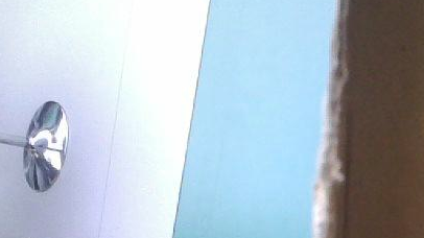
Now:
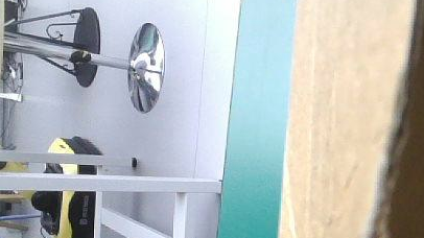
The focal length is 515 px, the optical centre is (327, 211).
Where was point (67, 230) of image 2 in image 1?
out of view
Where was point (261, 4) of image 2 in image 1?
[219, 97]
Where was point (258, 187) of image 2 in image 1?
out of view
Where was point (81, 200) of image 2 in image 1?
out of view
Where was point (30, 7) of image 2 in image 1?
out of view
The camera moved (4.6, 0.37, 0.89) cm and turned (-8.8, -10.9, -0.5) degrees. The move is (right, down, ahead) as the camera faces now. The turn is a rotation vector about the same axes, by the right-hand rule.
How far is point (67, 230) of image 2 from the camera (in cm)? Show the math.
In image 1: out of view, so can't triangulate
Depth ≈ 221.5 cm
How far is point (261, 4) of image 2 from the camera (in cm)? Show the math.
In image 1: (219, 97)
Lens distortion: small
Without the rotation = (219, 97) rotated by (8.8, 10.9, 0.5) degrees = (317, 13)
Disparity in x = 317 − 261 = 56 px
Pixels from centre = 317 − 327 = -10 px
Depth = (focal length × move right − pixels from centre × move ahead) / disparity = (515 × 4.6 − (-10) × 0.89) / 56 = (2369 − (-8.9)) / 56 = 2377.9 / 56 = 42.5 cm
